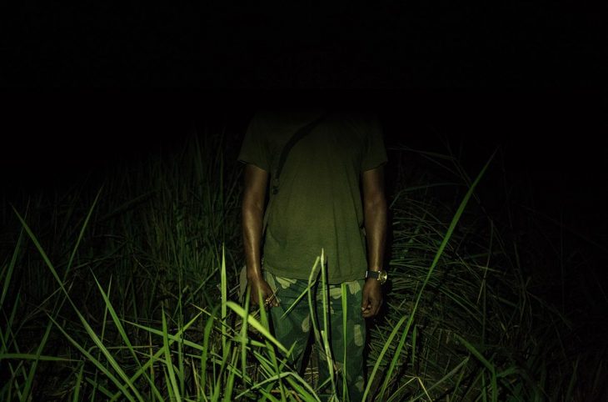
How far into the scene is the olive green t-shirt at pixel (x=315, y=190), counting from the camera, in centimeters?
approx. 148.6 centimeters
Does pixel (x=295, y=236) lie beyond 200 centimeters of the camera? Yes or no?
no
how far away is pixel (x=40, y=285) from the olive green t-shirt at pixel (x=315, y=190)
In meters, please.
approx. 1.526 meters
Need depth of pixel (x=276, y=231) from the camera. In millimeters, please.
approx. 1526 millimeters
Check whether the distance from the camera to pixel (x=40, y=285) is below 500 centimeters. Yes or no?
yes
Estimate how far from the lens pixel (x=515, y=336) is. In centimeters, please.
approx. 168.3 centimeters
